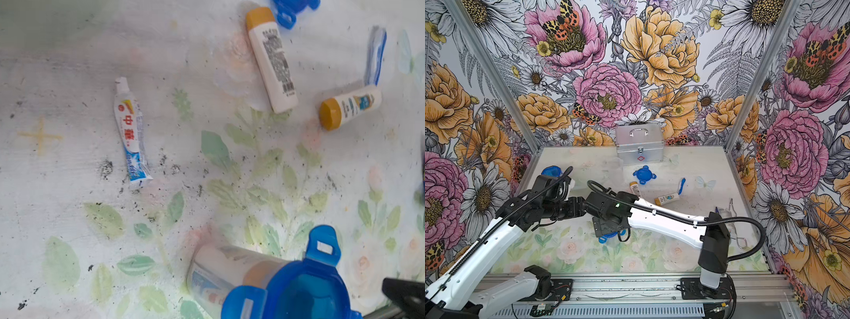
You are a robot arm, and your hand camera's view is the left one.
In reality, the orange-capped bottle at (272, 60) is 3.6 cm wide.
The z-distance from the camera to the white-blue tube at (132, 131) is 25.4 cm.
The range from the camera to the orange-capped bottle at (272, 60) is 32.6 cm.
